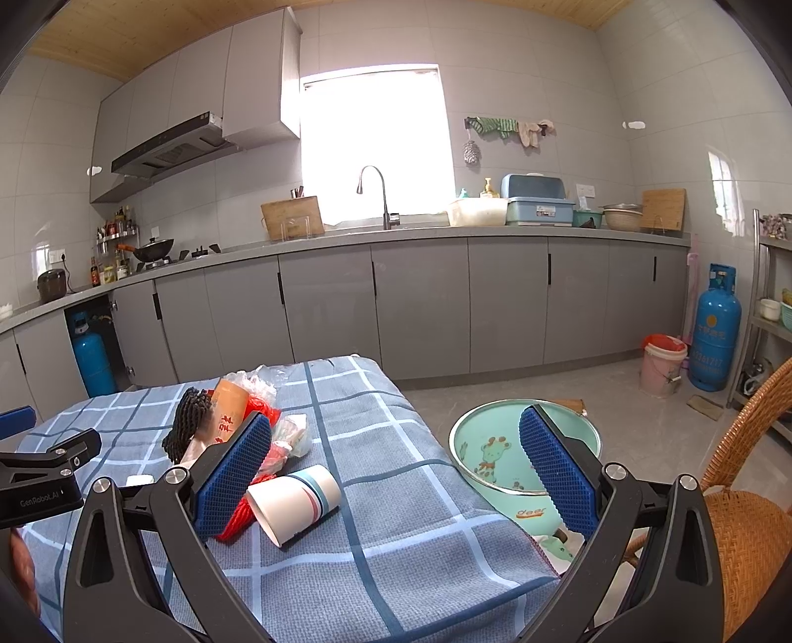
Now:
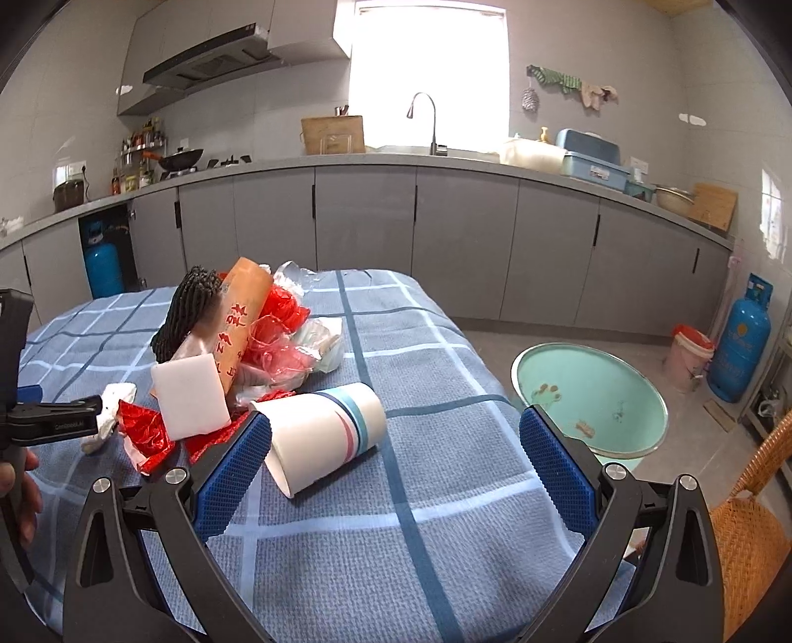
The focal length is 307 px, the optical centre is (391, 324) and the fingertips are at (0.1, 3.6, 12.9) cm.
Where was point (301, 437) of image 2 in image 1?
[281, 506]
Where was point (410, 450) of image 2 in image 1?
[362, 508]
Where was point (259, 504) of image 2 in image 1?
[260, 555]
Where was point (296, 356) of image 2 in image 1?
[274, 449]
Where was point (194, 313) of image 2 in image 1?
[194, 425]
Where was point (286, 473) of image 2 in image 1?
[274, 531]
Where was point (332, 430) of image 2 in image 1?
[301, 501]
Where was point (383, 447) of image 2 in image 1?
[343, 507]
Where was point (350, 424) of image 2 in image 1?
[313, 496]
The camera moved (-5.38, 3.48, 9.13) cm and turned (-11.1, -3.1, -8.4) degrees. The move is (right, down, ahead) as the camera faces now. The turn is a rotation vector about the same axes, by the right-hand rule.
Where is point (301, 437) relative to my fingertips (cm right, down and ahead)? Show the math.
Match in image 1: (281, 506)
Lens distortion: too large to triangulate
Depth: about 17.2 cm
Right of the camera: about -5.5 cm
Down from the camera: about 6.9 cm
From the fingertips = (right, down, depth) - fingertips = (-5.5, 6.9, 17.2) - (0.1, 3.6, 12.9) = (-5.6, 3.3, 4.3) cm
Would closing now pinch that exact spot? no
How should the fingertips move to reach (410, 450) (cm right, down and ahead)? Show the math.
Match in image 1: (362, 508)
Lens distortion: too large to triangulate
Depth: about 22.7 cm
Right of the camera: about 1.5 cm
Down from the camera: about 9.9 cm
From the fingertips = (right, down, depth) - fingertips = (1.5, 9.9, 22.7) - (0.1, 3.6, 12.9) = (1.4, 6.3, 9.8) cm
Would closing now pinch that exact spot? no
